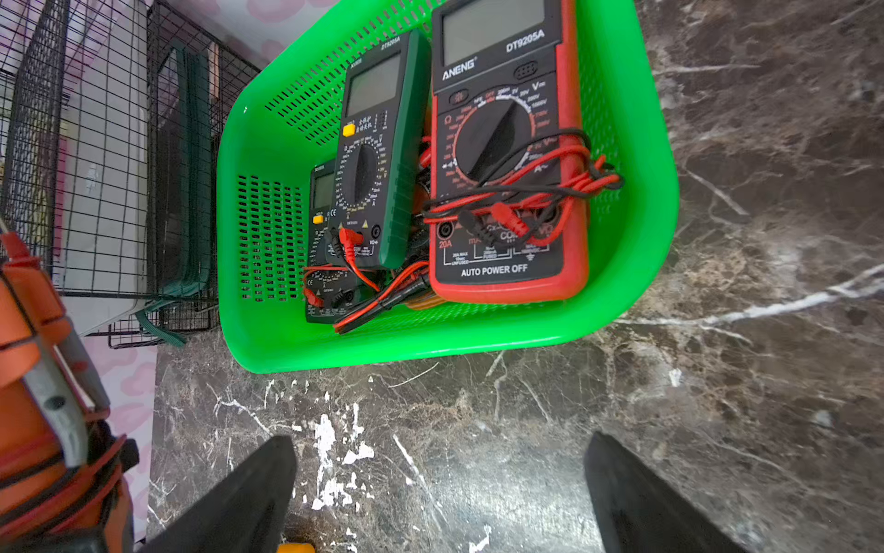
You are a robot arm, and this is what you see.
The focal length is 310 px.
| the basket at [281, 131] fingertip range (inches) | 14.4 |
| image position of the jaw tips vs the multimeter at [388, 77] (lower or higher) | lower |
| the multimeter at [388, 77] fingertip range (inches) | 9.6 |
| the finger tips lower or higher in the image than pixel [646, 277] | lower |
